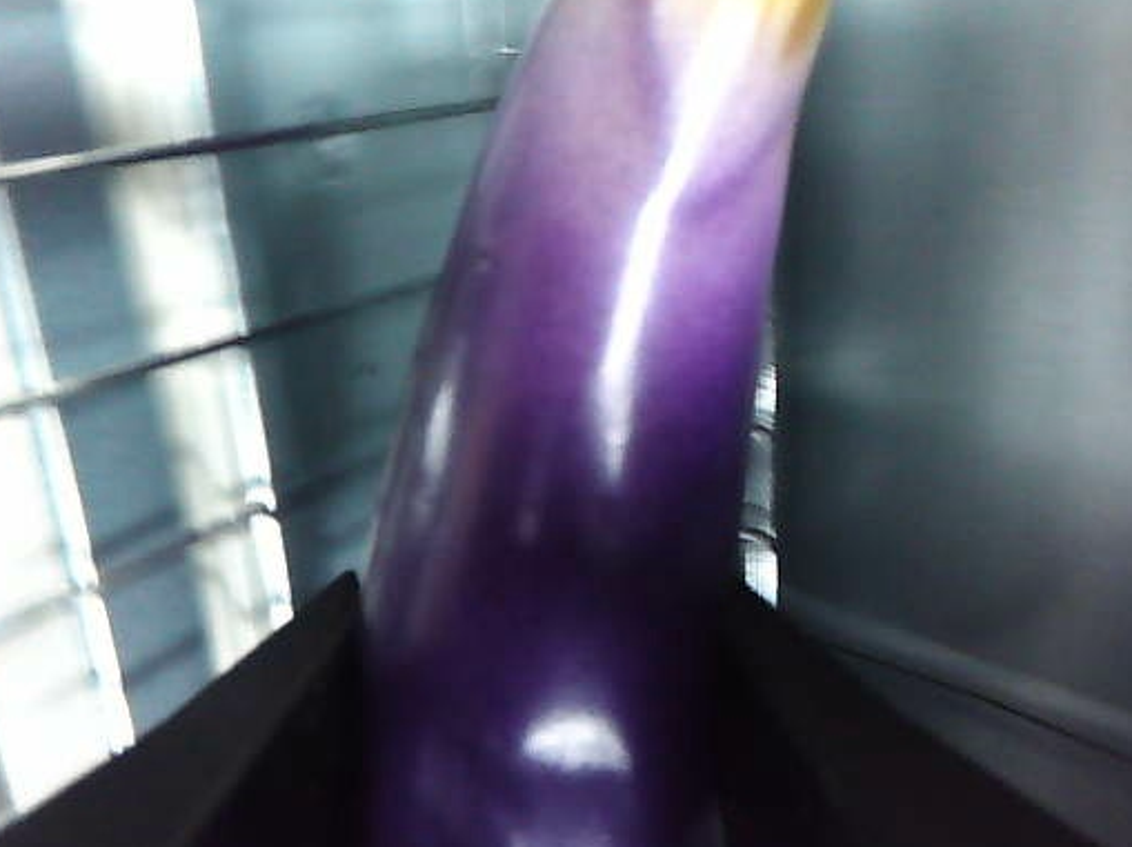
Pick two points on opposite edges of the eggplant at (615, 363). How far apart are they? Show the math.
True span ≈ 3.2 cm
Edge pixels: (424, 338), (755, 382)
Span in the image = √((755 - 424)² + (382 - 338)²) = 334 px
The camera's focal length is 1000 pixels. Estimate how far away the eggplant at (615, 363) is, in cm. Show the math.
Distance = focal length × true span / span in the image = 1000 × 3.2 / 334 = 9.6 cm
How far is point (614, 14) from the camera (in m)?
0.091
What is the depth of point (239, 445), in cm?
20.4
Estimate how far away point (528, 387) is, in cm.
9.0
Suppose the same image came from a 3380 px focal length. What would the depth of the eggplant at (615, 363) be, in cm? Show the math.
Distance = focal length × true span / span in the image = 3380 × 3.2 / 334 = 32.4 cm
